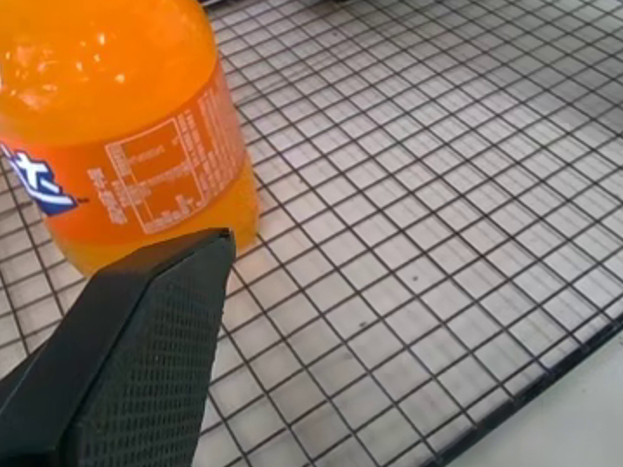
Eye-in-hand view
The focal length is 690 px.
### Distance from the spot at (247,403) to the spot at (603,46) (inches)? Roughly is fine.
8

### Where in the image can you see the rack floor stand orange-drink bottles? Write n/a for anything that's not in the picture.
(75,58)

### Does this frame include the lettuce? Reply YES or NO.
NO

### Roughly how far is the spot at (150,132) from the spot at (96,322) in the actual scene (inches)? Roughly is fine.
4

